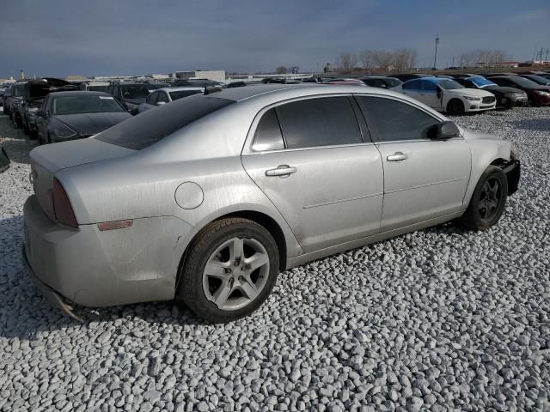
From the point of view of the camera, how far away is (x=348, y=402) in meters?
2.26

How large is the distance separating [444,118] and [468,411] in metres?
2.78

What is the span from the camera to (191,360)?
261cm

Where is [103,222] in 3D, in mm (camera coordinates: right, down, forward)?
(-984, 96, 2441)

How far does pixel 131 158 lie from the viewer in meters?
2.65

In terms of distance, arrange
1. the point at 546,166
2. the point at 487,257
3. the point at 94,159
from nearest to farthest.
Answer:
the point at 94,159 → the point at 487,257 → the point at 546,166

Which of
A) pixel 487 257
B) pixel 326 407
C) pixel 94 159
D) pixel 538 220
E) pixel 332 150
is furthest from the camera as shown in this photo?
pixel 538 220

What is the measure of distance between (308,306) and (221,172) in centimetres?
122

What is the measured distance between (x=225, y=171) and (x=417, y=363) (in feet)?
5.48

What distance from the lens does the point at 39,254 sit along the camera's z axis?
2.60 meters

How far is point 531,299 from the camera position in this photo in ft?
10.7

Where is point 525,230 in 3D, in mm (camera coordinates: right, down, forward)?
(2714, 265, 4609)

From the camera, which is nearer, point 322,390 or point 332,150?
point 322,390

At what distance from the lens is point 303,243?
3.22 metres

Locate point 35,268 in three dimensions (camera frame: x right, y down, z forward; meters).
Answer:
(-1.52, 0.40, 2.70)

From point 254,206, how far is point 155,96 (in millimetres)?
10185

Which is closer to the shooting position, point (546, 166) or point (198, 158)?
point (198, 158)

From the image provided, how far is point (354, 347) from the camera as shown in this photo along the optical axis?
8.84ft

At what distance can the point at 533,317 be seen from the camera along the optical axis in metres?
3.00

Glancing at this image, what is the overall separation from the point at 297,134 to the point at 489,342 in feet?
6.28

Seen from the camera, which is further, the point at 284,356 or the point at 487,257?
the point at 487,257

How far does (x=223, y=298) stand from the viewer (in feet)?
9.45

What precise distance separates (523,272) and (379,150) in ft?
5.45
